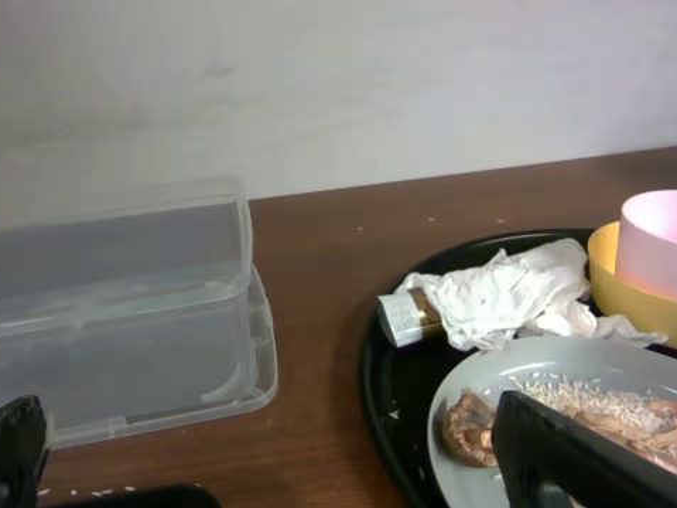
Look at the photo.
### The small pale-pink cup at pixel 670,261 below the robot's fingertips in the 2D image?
no

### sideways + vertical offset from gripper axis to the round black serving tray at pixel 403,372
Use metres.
right: 0.092, down: 0.144

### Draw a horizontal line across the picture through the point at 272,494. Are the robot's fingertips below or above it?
above

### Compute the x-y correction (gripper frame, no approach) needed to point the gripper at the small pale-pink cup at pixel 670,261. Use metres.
right: 0.245, down: 0.054

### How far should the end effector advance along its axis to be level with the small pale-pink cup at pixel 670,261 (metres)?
0.181

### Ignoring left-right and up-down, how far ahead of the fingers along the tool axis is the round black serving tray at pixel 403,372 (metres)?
0.185

